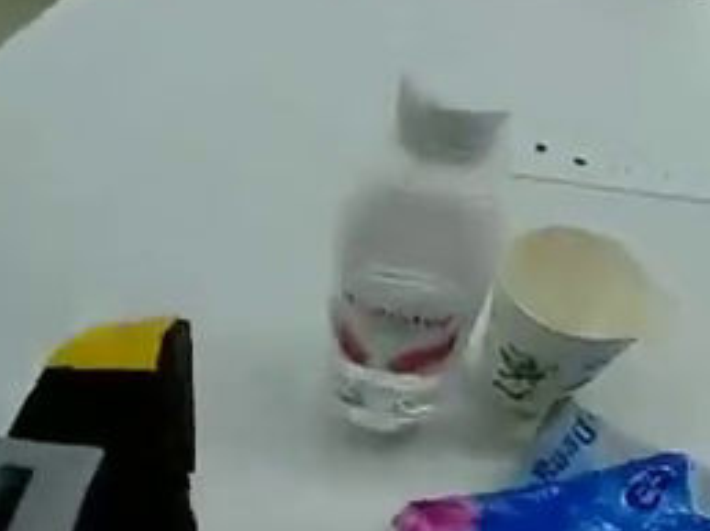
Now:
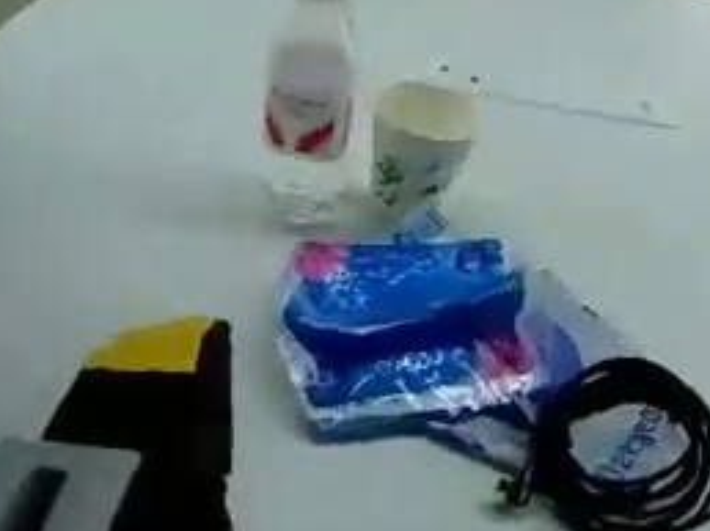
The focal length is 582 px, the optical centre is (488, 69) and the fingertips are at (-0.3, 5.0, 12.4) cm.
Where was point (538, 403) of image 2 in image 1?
out of view
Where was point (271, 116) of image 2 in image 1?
[346, 328]
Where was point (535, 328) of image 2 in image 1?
out of view
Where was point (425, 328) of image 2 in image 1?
out of view
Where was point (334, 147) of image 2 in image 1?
[450, 362]
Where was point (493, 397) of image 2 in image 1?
out of view
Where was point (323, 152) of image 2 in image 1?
[432, 370]
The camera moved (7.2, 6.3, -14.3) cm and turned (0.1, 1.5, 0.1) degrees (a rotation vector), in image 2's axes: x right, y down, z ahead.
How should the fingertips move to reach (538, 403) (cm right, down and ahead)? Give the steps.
In image 1: out of view, so can't triangulate
Depth ≈ 27.0 cm
Right of the camera ≈ 2.6 cm
Down from the camera ≈ 17.6 cm
From the fingertips = (right, down, depth) − fingertips = (2.6, 17.6, 27.0) − (-0.3, 5.0, 12.4) = (2.9, 12.6, 14.6) cm
Between the fingers? no
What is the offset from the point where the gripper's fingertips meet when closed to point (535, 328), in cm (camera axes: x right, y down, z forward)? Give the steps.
In image 1: out of view, so can't triangulate
Depth ≈ 30.7 cm
Right of the camera ≈ 2.7 cm
Down from the camera ≈ 14.7 cm
From the fingertips = (right, down, depth) − fingertips = (2.7, 14.7, 30.7) − (-0.3, 5.0, 12.4) = (3.0, 9.7, 18.3) cm
Between the fingers? no
